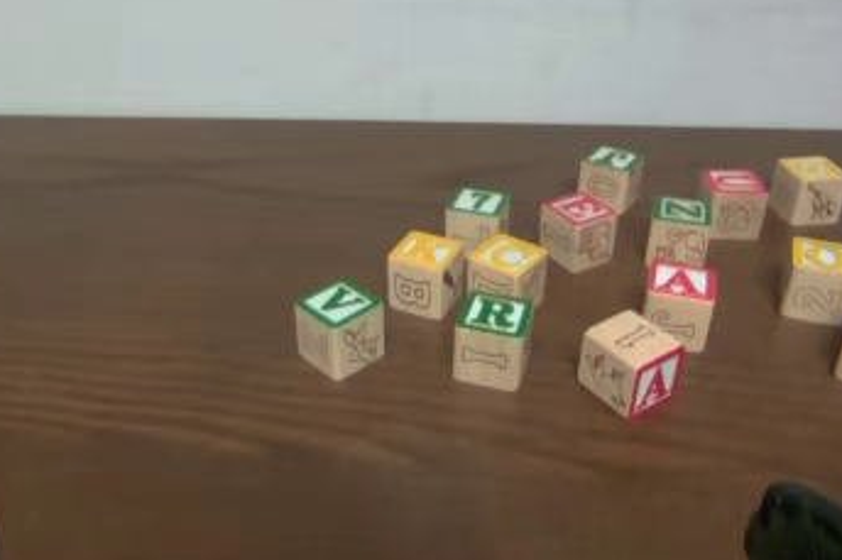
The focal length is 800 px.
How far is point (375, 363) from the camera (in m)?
0.371
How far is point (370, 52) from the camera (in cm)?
59.7
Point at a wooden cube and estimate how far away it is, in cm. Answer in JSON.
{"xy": [339, 316], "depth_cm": 35.4}
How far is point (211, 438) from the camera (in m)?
0.333
